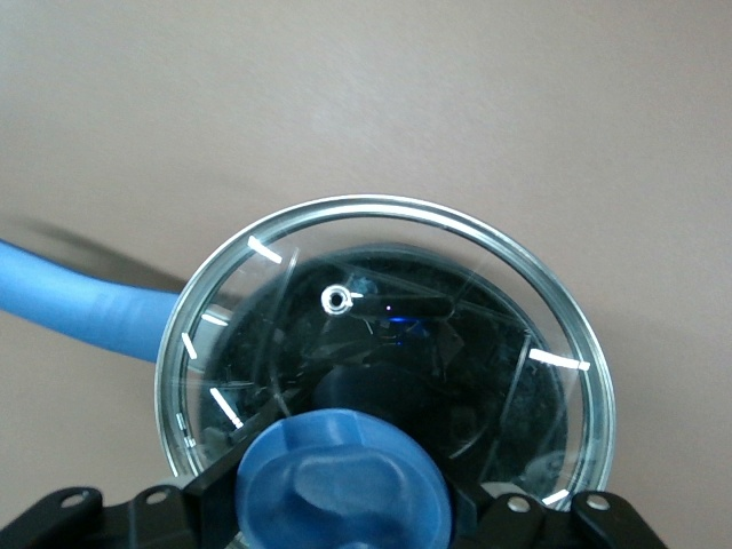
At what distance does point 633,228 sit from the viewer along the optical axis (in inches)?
10.08

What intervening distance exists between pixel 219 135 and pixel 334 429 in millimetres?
200

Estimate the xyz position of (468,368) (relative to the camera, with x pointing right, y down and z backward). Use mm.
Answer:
(42, 38, -188)

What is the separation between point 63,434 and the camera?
316 millimetres

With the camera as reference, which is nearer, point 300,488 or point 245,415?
point 300,488

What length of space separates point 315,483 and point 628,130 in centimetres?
24.3

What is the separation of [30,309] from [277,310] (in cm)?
12.3

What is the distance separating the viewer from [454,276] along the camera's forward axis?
7.59 inches

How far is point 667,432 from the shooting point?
0.918 feet

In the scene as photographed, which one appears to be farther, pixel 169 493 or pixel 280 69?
pixel 280 69

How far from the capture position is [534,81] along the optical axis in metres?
0.244

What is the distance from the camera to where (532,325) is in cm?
18.7

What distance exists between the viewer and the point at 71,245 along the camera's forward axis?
0.940 ft

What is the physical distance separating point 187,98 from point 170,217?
7.2 cm

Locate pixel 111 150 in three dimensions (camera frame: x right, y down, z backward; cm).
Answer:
(-15.9, -8.0, -27.1)

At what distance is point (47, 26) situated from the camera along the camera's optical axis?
25.8cm
